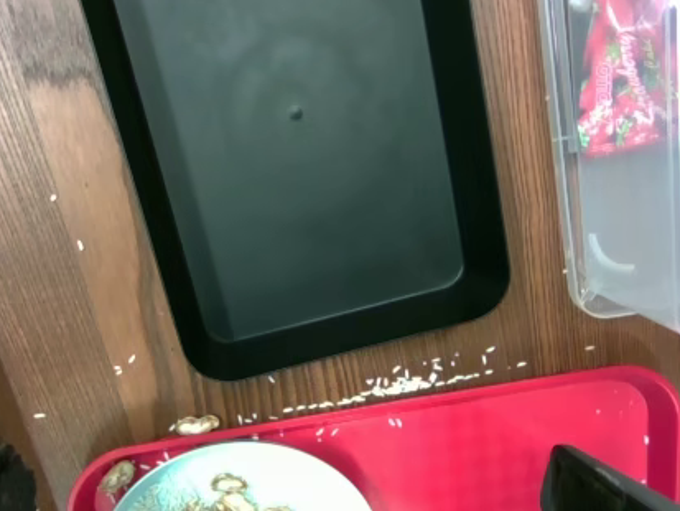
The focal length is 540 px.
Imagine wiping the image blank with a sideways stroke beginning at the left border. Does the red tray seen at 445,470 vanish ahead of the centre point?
no
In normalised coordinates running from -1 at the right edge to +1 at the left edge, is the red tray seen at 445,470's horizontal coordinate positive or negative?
negative
